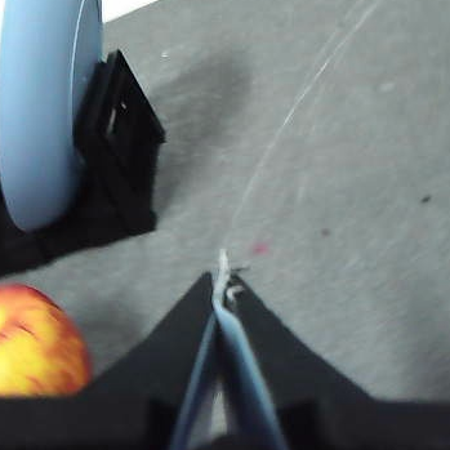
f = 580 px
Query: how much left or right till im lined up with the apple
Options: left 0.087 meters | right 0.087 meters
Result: left 0.087 meters
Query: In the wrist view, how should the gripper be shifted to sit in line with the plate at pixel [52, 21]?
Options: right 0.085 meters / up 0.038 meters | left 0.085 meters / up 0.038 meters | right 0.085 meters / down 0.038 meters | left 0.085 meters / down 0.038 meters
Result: left 0.085 meters / up 0.038 meters
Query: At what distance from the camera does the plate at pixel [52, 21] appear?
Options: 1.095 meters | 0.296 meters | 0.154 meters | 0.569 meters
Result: 0.296 meters
